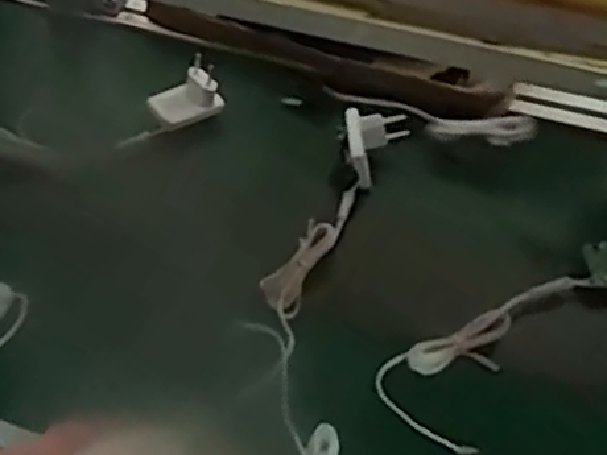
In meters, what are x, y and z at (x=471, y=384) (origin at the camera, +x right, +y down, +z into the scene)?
(0.142, 0.133, 0.796)

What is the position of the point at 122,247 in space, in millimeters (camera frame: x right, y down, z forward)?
(-166, 18, 806)

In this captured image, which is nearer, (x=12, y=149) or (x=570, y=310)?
(x=12, y=149)

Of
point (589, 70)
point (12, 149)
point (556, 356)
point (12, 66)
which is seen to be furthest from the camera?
point (12, 66)

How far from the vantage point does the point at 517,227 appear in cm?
79.5

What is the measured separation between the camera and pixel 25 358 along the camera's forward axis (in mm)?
807

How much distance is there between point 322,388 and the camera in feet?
2.608

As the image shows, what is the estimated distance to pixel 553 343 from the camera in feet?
2.586

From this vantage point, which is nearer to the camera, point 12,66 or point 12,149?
point 12,149

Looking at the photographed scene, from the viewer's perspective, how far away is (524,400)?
0.788 m

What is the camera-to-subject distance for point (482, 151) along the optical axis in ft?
2.583

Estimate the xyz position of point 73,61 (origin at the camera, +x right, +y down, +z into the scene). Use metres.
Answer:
(-0.233, -0.169, 0.880)

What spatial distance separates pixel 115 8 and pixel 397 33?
2.042ft

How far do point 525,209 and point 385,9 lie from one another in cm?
54.6

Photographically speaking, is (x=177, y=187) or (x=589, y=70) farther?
(x=177, y=187)

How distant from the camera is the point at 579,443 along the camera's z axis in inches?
30.14

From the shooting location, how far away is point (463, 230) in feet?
2.627

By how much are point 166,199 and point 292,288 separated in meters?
0.215

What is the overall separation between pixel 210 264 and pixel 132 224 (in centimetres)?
7.9

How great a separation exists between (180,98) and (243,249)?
5.97 inches

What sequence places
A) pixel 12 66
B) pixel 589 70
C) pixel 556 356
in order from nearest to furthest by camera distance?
1. pixel 589 70
2. pixel 556 356
3. pixel 12 66

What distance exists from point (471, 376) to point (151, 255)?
29.9 cm

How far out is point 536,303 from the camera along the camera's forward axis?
26.62 inches
